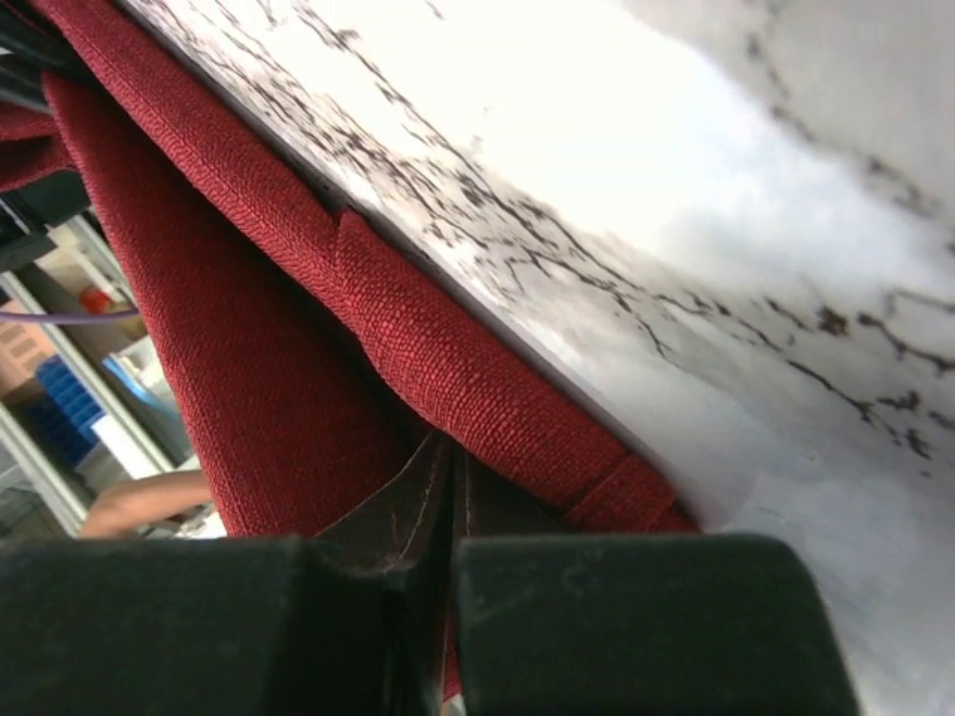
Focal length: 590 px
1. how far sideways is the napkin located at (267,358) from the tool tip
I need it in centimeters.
4.2 left
